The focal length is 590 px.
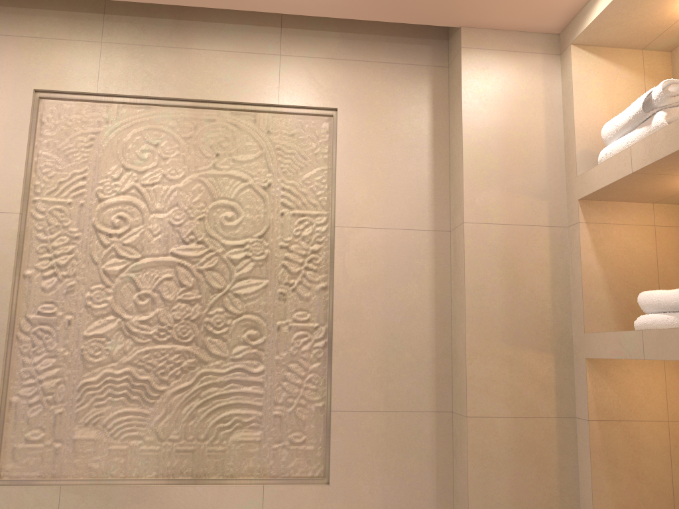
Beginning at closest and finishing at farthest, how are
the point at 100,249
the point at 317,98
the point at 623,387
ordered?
the point at 623,387 < the point at 100,249 < the point at 317,98

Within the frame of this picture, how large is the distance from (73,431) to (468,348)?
1.32m

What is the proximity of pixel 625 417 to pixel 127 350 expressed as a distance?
1637 mm

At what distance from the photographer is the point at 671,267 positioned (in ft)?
6.46

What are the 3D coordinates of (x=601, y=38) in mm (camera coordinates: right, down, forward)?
(899, -744, 2021)

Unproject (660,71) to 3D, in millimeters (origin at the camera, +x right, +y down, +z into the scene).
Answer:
(1137, -648, 2085)

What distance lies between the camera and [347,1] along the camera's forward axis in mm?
1975

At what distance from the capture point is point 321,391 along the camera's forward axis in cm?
203

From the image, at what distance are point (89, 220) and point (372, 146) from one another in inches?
40.7

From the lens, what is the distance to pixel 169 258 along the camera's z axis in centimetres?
205

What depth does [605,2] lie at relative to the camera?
1845 millimetres

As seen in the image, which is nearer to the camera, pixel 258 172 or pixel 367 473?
pixel 367 473

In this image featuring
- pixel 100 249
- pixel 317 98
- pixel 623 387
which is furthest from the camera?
pixel 317 98

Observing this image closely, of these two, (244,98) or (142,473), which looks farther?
(244,98)

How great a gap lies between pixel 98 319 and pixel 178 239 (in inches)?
14.9

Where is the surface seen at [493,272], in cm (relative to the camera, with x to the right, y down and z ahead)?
(52, 6, 198)

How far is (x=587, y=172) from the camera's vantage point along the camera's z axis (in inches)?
75.4

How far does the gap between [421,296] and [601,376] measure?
635 mm

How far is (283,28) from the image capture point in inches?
86.5

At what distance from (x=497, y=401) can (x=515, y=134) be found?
3.02 feet

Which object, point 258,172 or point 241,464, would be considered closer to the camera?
point 241,464

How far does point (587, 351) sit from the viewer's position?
1879 mm

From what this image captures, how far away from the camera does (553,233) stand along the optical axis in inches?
79.7
